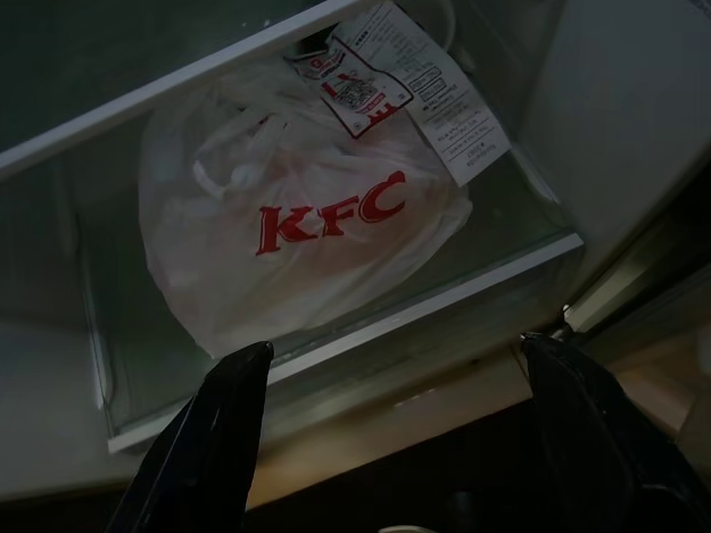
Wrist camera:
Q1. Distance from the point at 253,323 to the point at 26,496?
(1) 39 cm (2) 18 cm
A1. 2

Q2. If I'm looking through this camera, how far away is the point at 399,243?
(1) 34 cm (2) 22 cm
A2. 1

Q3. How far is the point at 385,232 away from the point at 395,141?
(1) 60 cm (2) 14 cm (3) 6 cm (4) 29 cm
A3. 3

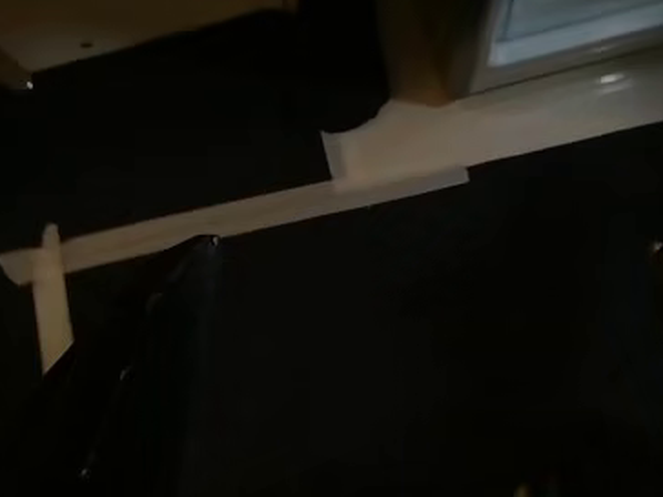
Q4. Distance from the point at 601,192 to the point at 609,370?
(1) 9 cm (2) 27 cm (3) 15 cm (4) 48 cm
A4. 3

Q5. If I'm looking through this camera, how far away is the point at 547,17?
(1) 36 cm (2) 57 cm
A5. 2

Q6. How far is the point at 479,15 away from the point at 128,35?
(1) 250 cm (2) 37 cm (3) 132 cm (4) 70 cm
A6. 2

